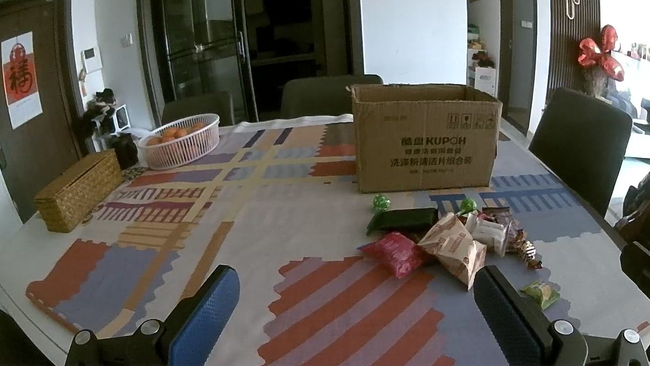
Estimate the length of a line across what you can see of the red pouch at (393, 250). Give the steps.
Physical size ~ 4.2 cm
Opposite edges: (383, 265), (405, 236)
Apparent size = sqrt((405 - 383)**2 + (265 - 236)**2) = 36 px
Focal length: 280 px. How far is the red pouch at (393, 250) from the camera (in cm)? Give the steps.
Depth = focal length * physical size / apparent size = 280 * 4.2 / 36 = 32.7 cm
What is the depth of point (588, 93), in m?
1.997
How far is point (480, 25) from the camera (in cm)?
342.7
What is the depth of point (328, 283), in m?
0.307
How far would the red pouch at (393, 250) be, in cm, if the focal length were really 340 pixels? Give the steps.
Depth = focal length * physical size / apparent size = 340 * 4.2 / 36 = 39.7 cm
